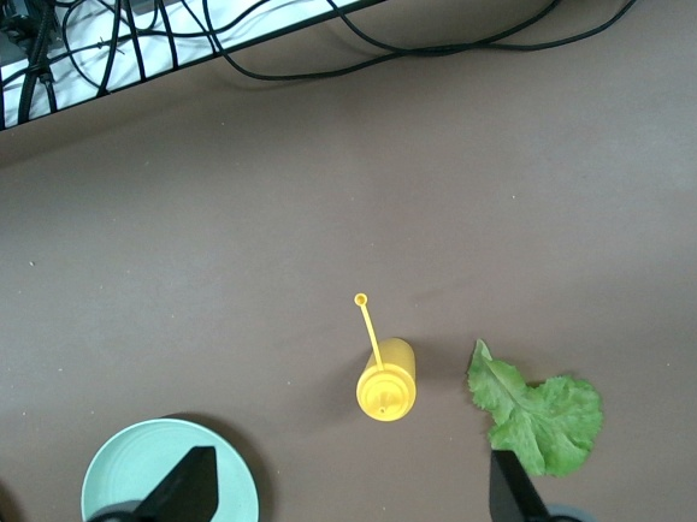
(1) How long is a straight line from the fingertips to the yellow squeeze bottle?
Solution: 195 millimeters in a straight line.
(2) can u tell if the green lettuce leaf is left or right of gripper
Solution: Right, I think.
(3) How far should the end effector advance along its axis to be level with the green lettuce leaf?
Solution: 315 millimeters from the fingertips.
